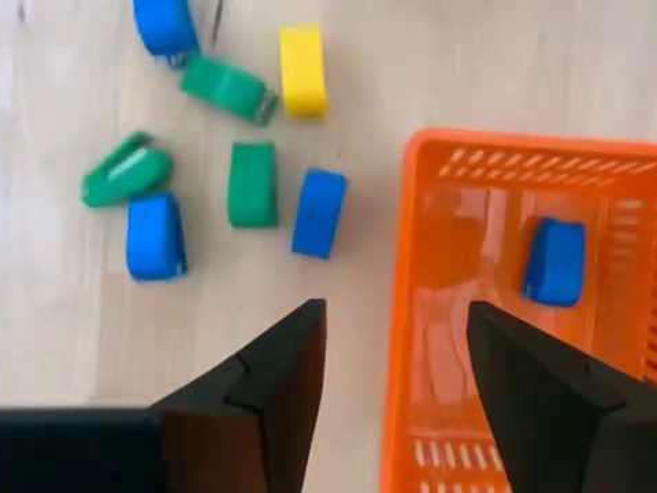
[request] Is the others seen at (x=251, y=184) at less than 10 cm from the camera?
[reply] Nope
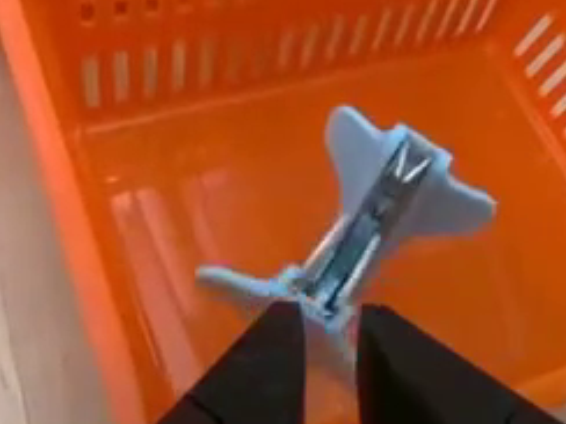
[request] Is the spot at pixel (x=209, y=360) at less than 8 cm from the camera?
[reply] Nope
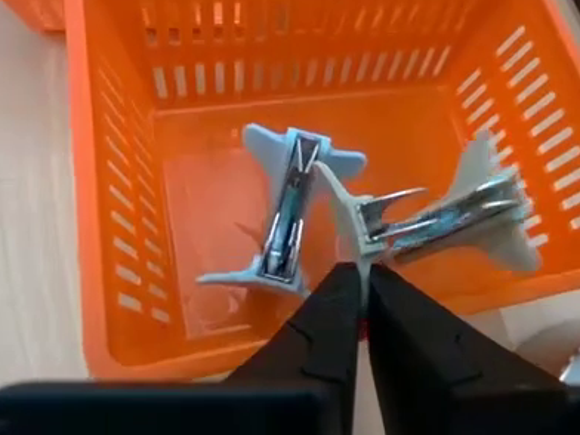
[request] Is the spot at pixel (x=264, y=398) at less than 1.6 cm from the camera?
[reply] Nope
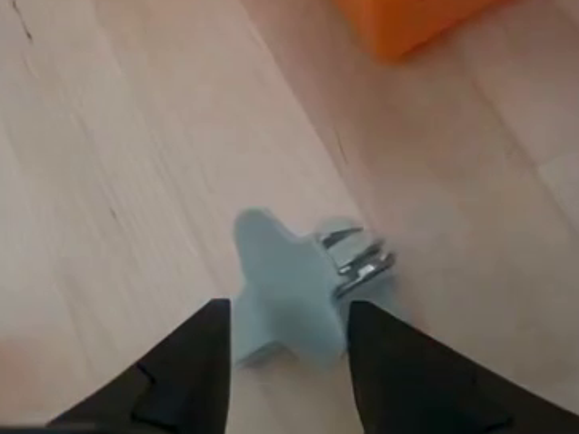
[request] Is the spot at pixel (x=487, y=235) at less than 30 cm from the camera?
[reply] Yep
